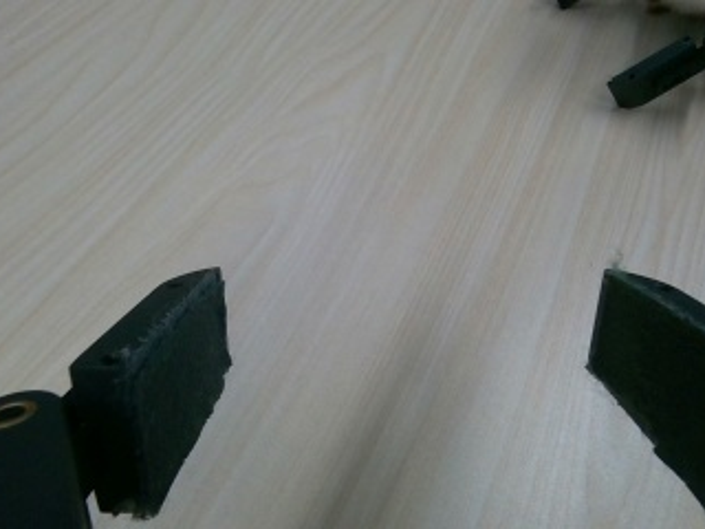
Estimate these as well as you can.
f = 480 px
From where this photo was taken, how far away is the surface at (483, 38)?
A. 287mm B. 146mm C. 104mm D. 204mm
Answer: A
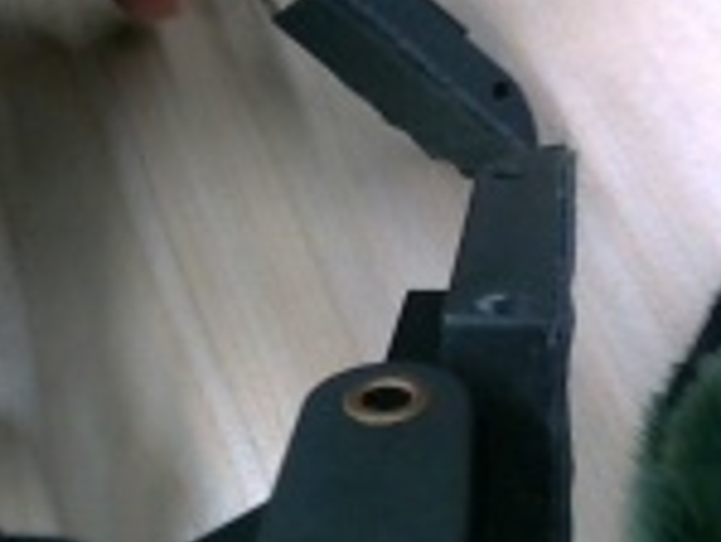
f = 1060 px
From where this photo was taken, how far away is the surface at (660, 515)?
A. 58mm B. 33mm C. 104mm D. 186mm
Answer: C
